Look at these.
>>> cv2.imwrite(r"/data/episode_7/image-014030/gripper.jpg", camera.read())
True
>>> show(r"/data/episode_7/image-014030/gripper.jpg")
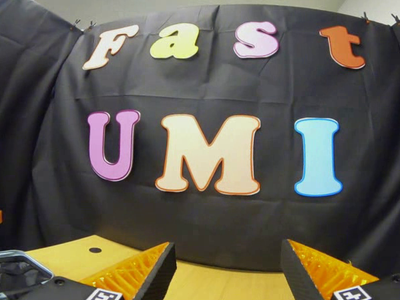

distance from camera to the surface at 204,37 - 86.1 cm.
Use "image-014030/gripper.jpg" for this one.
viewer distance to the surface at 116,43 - 99.2 cm.
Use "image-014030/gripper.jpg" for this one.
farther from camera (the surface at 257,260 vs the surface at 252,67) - The surface at 252,67.
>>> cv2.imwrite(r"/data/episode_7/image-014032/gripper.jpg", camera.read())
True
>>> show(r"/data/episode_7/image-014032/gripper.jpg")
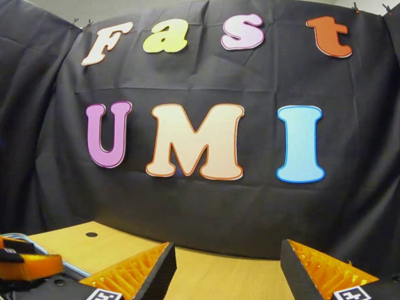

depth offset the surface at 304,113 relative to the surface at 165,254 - 58.2 cm.
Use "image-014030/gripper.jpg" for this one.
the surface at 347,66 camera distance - 68.9 cm.
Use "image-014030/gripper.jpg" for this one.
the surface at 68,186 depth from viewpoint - 88.9 cm.
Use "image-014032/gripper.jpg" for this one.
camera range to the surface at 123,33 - 101.7 cm.
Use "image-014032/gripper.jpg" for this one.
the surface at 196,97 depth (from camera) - 83.1 cm.
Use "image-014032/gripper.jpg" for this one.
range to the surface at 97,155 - 90.4 cm.
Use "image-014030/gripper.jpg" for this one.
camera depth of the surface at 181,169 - 76.5 cm.
